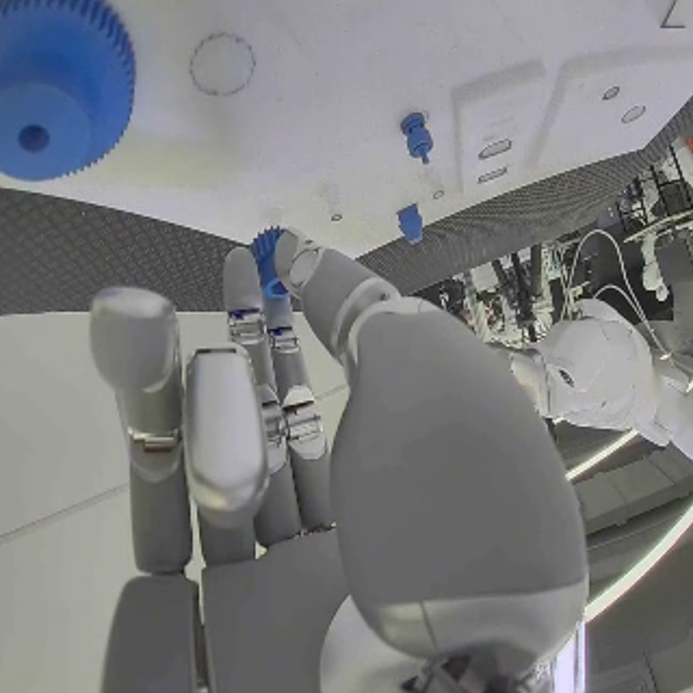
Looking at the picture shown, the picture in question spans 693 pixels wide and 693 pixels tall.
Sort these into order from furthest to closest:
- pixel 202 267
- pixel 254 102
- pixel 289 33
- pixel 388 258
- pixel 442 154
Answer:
pixel 388 258
pixel 202 267
pixel 442 154
pixel 254 102
pixel 289 33

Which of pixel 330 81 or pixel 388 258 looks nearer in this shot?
pixel 330 81

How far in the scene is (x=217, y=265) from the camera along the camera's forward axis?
0.820ft

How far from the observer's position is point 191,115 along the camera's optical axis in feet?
0.321

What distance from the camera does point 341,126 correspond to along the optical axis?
13.6cm

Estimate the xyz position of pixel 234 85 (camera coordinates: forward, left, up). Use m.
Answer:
(0.093, 0.044, 0.082)

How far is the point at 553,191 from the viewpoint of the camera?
280 millimetres

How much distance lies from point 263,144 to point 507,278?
0.778 m

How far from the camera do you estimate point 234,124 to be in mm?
113

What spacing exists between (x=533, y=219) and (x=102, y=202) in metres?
0.494

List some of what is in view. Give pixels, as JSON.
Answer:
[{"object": "gear", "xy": [44, 76]}]

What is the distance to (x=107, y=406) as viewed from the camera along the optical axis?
0.724 meters

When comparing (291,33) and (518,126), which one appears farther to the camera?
(518,126)

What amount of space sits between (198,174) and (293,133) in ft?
0.172

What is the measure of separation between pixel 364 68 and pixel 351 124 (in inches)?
1.28

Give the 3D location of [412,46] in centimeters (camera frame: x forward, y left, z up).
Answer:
(9.7, -2.7, 10.2)

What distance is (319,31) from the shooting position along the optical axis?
0.083 metres

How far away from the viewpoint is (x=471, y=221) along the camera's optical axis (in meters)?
0.333
